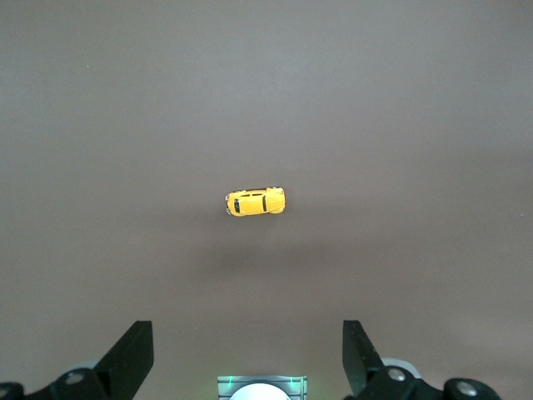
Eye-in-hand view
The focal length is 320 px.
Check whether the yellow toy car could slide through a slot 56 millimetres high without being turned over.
yes
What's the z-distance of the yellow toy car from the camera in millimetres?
583 millimetres
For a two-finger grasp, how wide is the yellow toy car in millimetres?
44 millimetres
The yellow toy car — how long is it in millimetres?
106 millimetres
